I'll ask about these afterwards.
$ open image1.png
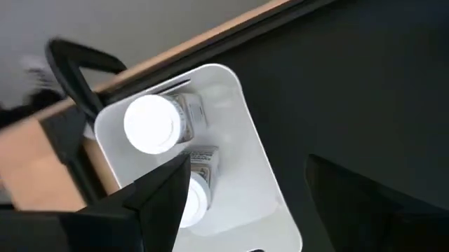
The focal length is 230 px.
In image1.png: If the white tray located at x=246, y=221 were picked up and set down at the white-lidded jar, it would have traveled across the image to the left.
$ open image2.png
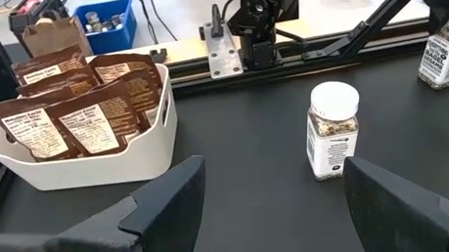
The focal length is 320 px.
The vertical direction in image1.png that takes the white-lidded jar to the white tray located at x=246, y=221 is down.
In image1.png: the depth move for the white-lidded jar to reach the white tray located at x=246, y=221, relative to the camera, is farther
